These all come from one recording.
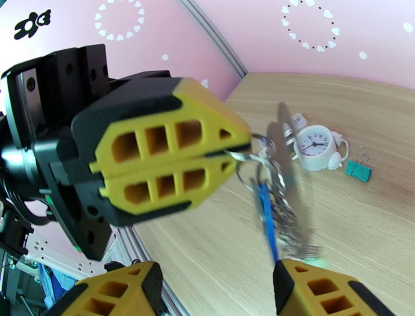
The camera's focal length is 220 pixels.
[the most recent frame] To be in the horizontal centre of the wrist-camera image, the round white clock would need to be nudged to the left.
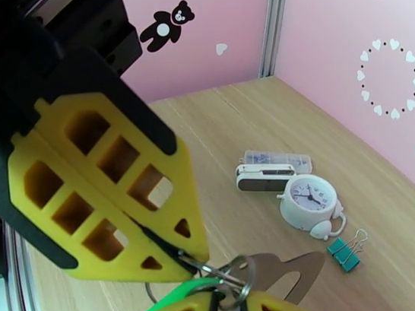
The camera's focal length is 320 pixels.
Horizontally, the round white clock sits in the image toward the right.
